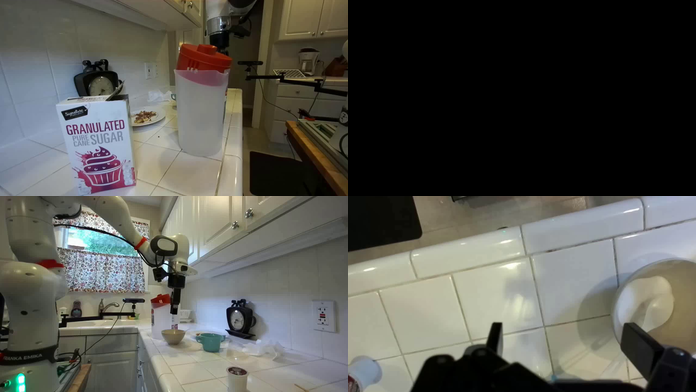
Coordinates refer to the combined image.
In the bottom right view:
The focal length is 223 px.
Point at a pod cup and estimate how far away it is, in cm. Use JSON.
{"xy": [366, 374], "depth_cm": 33.3}
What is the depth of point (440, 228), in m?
1.034
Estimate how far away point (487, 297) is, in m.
0.316
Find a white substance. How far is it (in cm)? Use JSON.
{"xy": [630, 296], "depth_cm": 29.5}
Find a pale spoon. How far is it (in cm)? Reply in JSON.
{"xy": [659, 312], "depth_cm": 29.9}
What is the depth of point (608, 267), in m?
0.301
